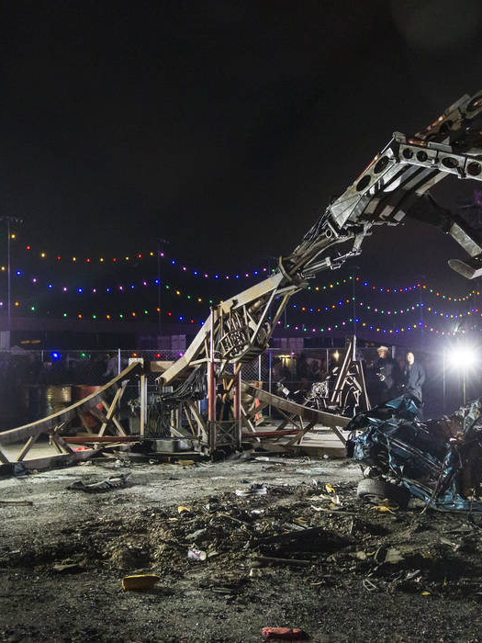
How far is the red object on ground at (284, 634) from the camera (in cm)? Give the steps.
Edges: (261, 632), (307, 635)
Real span ≈ 30.6 cm
Span in the image = √((307 − 261)² + (635 − 632)²) = 46 px
Focal length ≈ 580 px
Distance from the camera = focal length × real span ÷ span in the image = 580 × 30.6 ÷ 46 = 385.8 cm
